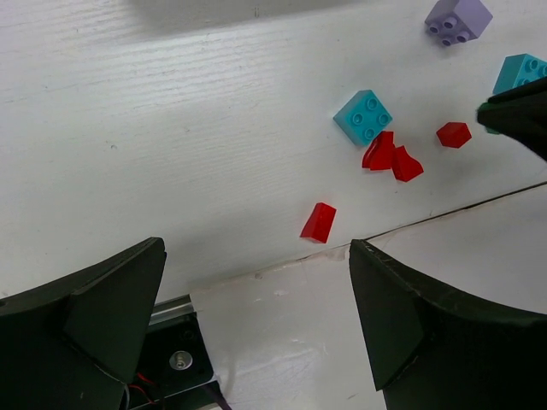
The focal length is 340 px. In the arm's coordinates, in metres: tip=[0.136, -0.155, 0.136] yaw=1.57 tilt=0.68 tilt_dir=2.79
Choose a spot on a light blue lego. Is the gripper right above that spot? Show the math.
Light blue lego: pixel (363, 117)
Spot straight below the gripper: (218, 190)
Offset right in the image ≈ 0.110 m
Offset up in the image ≈ 0.058 m
Image right, in the arm's axes = (cos(yaw), sin(yaw)) = (cos(1.57), sin(1.57)) = (0.001, 1.000)
Image up, in the arm's axes = (-sin(yaw), cos(yaw)) = (-1.000, 0.001)
Move = offset right × image right + offset up × image up = 0.110 × (0.001, 1.000) + 0.058 × (-1.000, 0.001) = (-0.058, 0.110) m
Goal = tip + move = (0.136, -0.155) + (-0.058, 0.110) = (0.078, -0.045) m
Length of the move = √((-0.058)² + 0.110²) = 0.124 m
Lined up (within 0.02 m)? 0.124 ≥ 0.02, so no
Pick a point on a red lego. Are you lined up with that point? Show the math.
Red lego: pixel (316, 231)
Spot straight below the gripper: (218, 190)
Offset right in the image ≈ 0.079 m
Offset up in the image ≈ -0.035 m
Image right, in the arm's axes = (cos(yaw), sin(yaw)) = (cos(1.57), sin(1.57)) = (0.001, 1.000)
Image up, in the arm's axes = (-sin(yaw), cos(yaw)) = (-1.000, 0.001)
Move = offset right × image right + offset up × image up = 0.079 × (0.001, 1.000) + (-0.035) × (-1.000, 0.001) = (0.035, 0.079) m
Goal = tip + move = (0.136, -0.155) + (0.035, 0.079) = (0.171, -0.076) m
Length of the move = √(0.035² + 0.079²) = 0.086 m
Lined up (within 0.02 m)? 0.086 ≥ 0.02, so no
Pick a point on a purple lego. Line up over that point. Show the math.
Purple lego: pixel (456, 20)
Spot straight below the gripper: (218, 190)
Offset right in the image ≈ 0.178 m
Offset up in the image ≈ 0.129 m
Image right, in the arm's axes = (cos(yaw), sin(yaw)) = (cos(1.57), sin(1.57)) = (0.001, 1.000)
Image up, in the arm's axes = (-sin(yaw), cos(yaw)) = (-1.000, 0.001)
Move = offset right × image right + offset up × image up = 0.178 × (0.001, 1.000) + 0.129 × (-1.000, 0.001) = (-0.129, 0.178) m
Goal = tip + move = (0.136, -0.155) + (-0.129, 0.178) = (0.007, 0.023) m
Length of the move = √((-0.129)² + 0.178²) = 0.220 m
Lined up before moving (within 0.02 m)? 0.220 ≥ 0.02, so no
